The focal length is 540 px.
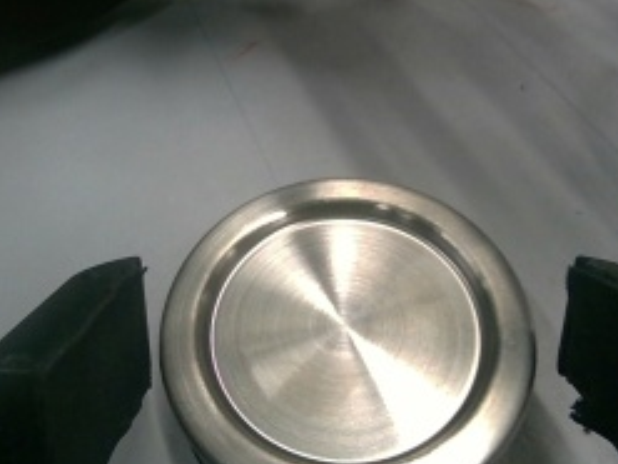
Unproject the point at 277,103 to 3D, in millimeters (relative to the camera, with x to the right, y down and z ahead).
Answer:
(-10, -40, 170)

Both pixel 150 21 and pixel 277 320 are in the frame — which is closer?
pixel 277 320

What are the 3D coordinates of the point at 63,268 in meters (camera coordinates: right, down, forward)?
(-0.063, 0.009, 0.137)

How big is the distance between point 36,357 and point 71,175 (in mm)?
106

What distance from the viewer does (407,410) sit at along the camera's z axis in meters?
0.094

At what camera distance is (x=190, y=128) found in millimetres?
165

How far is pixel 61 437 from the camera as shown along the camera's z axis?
2.43 inches

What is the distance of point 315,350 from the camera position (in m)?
0.102

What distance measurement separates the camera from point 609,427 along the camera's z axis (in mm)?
81

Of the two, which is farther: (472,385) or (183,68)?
(183,68)

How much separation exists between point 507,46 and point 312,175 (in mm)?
86

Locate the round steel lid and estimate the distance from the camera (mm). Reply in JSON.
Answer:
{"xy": [347, 348], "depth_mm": 102}

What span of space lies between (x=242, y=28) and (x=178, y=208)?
0.082 meters

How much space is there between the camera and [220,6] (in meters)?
0.204

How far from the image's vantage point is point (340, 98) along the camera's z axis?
0.561ft

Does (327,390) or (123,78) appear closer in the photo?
(327,390)

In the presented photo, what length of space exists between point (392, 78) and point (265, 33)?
0.162 ft

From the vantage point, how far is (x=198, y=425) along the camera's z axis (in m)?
0.093
